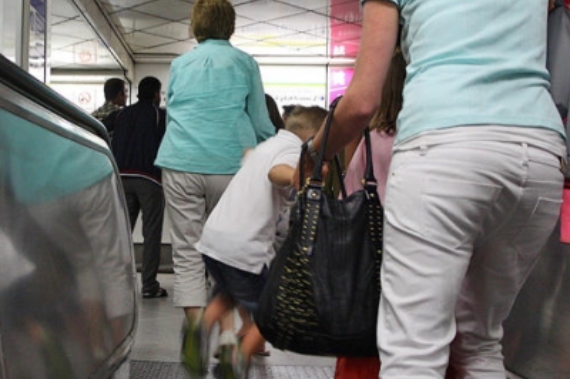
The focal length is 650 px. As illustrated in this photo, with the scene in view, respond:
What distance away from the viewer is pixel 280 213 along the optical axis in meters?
2.09

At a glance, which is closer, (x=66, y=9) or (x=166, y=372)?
(x=166, y=372)

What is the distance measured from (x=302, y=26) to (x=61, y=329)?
24.8ft

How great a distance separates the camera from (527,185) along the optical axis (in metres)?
1.12

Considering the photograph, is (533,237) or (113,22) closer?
(533,237)

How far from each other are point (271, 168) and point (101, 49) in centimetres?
804

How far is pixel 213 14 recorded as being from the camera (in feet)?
9.16

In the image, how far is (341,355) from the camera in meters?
1.25

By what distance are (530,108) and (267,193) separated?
1031 mm

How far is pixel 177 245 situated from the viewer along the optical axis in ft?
9.37

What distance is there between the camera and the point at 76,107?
5.49ft

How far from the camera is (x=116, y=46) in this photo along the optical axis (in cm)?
933

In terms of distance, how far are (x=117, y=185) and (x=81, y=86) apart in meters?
9.72

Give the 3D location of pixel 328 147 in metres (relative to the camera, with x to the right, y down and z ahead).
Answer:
(0.08, -0.08, 1.28)

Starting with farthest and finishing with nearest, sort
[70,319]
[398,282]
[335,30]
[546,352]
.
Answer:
[335,30] > [546,352] > [70,319] > [398,282]

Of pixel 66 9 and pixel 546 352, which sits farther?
pixel 66 9

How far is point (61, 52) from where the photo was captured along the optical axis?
9706mm

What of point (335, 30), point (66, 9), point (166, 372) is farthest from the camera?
point (335, 30)

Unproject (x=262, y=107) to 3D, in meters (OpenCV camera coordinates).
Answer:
(-0.10, -0.36, 2.85)

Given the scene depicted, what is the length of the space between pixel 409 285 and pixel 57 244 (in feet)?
2.42

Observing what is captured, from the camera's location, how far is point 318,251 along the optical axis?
124cm

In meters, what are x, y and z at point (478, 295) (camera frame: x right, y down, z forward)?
(0.37, 0.20, 1.26)

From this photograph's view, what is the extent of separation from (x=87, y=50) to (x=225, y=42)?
7.37 metres
